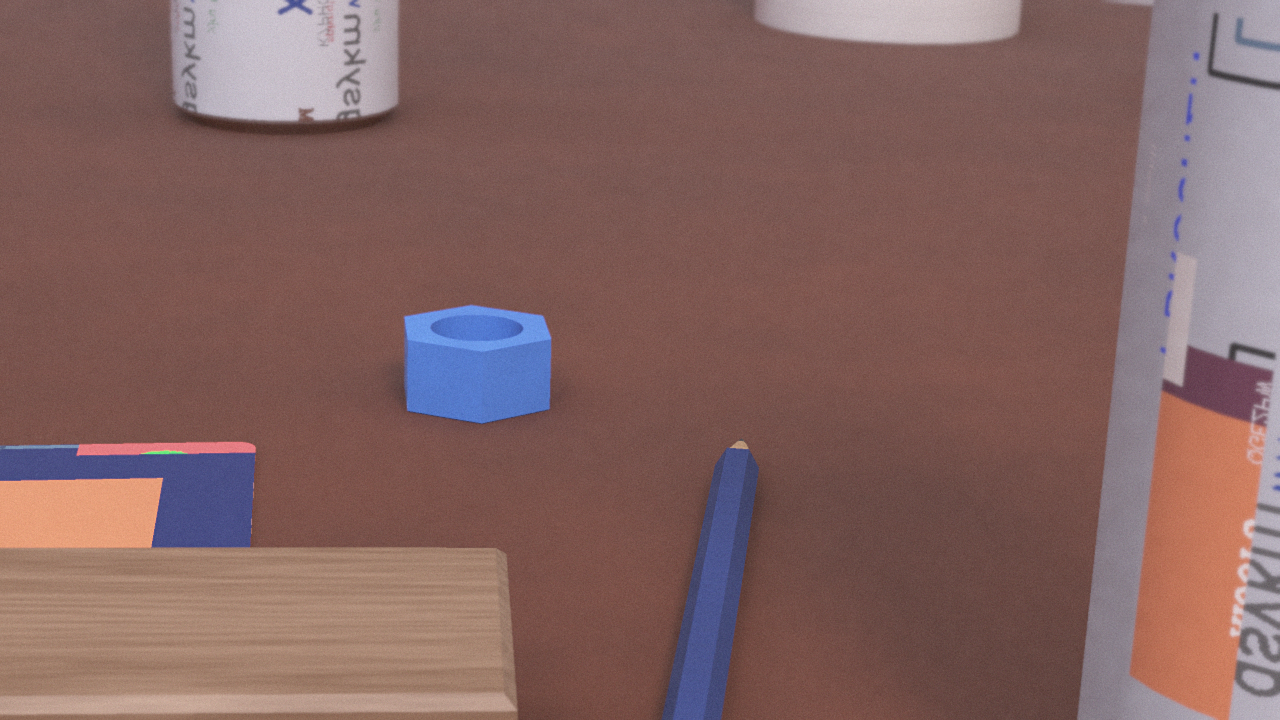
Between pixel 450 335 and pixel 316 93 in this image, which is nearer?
pixel 450 335

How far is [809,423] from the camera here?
0.391 m

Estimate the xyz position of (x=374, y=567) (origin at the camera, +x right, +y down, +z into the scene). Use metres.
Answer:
(-0.032, 0.025, 0.264)

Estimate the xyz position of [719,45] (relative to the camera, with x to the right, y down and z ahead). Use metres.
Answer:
(0.030, -0.117, 0.805)

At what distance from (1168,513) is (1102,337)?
238 mm

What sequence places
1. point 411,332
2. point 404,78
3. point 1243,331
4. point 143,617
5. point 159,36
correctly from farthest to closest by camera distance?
point 159,36 → point 404,78 → point 411,332 → point 143,617 → point 1243,331

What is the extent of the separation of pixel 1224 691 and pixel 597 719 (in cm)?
8.8

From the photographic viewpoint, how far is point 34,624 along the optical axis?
244mm

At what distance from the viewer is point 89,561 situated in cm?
26.2

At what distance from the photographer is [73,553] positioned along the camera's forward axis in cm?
26.4

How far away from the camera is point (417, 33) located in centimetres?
80.6

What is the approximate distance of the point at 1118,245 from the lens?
1.733 ft

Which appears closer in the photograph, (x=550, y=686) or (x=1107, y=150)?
(x=550, y=686)

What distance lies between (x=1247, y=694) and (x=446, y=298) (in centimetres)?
27.1

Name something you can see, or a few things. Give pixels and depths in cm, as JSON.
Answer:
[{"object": "nut", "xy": [476, 364], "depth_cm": 38.0}]

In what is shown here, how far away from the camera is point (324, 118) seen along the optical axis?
617mm

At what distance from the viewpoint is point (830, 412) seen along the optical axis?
1.303 feet

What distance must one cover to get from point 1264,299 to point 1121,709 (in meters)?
0.049
